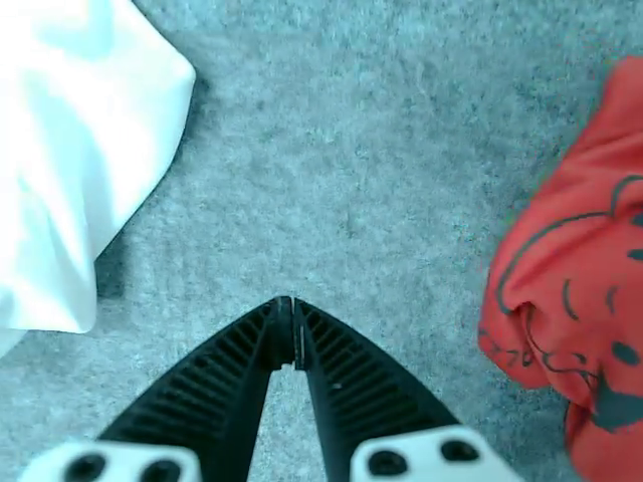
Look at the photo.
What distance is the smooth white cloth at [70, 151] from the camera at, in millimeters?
Roughly 216 mm.
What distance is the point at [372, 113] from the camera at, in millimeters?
Roughly 209 mm.
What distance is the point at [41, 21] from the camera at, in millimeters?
Roughly 204 mm.
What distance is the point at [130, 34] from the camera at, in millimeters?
Roughly 204 mm.
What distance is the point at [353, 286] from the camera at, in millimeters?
Roughly 227 mm.
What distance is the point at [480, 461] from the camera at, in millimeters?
Roughly 73 mm.
